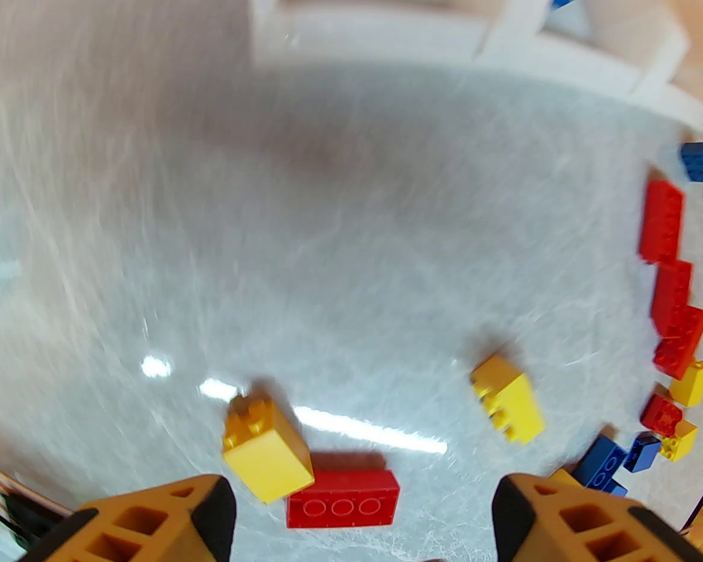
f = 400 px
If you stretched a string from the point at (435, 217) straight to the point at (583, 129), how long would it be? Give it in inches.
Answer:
That's roughly 5.1 inches.
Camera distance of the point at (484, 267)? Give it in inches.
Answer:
Its depth is about 8.6 inches.
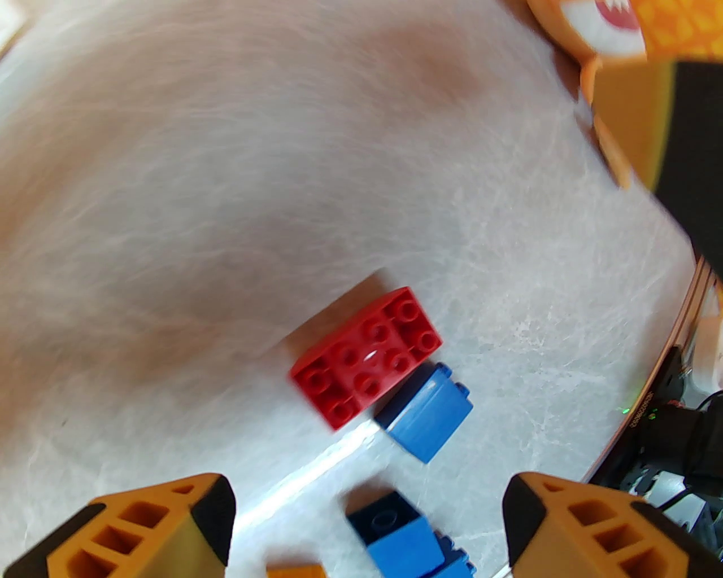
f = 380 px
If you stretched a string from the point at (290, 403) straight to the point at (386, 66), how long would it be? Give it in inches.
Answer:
That's roughly 7.3 inches.
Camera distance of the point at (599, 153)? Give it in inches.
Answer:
Its depth is about 9.8 inches.
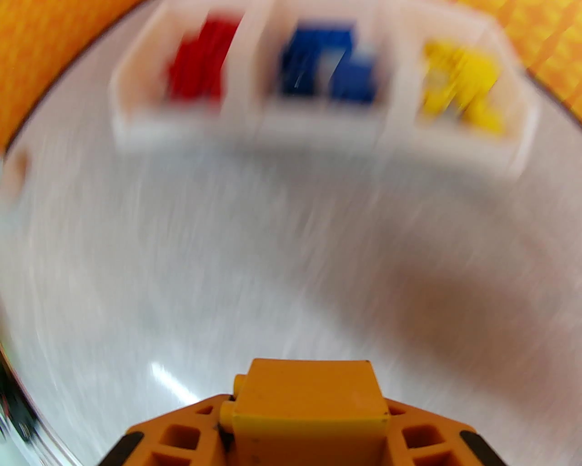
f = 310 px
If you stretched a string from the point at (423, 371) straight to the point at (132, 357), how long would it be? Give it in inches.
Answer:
That's roughly 9.2 inches.
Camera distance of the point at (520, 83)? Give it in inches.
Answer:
Its depth is about 7.1 inches.
